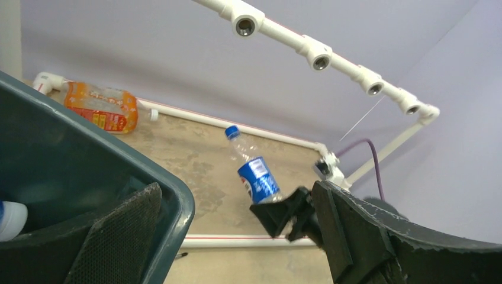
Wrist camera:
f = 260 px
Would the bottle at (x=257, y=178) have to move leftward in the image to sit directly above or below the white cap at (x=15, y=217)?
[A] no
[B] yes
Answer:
[B] yes
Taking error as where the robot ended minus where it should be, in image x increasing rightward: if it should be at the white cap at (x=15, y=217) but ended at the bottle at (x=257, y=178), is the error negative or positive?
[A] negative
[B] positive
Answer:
[B] positive
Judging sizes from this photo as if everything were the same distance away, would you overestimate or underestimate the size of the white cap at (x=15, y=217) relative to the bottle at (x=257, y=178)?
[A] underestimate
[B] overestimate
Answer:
[B] overestimate
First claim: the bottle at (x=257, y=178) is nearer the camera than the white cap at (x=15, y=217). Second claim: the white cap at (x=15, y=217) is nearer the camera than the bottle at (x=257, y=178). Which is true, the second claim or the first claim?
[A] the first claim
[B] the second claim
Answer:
[B] the second claim
